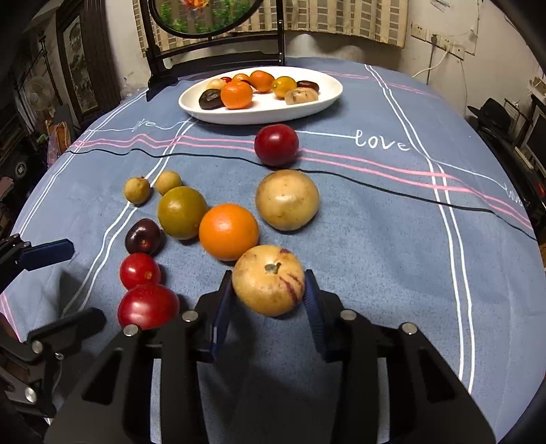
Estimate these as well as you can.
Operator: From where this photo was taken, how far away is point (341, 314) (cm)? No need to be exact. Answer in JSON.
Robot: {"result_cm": 8}
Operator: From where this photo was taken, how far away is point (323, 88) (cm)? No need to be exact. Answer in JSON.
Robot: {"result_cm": 29}
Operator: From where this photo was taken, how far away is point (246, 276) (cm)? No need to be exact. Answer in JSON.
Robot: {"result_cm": 11}
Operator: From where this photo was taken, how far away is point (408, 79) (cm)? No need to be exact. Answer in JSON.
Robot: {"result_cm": 38}
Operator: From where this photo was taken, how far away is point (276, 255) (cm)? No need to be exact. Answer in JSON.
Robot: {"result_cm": 11}
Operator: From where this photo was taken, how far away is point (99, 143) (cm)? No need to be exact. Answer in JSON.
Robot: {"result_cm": 28}
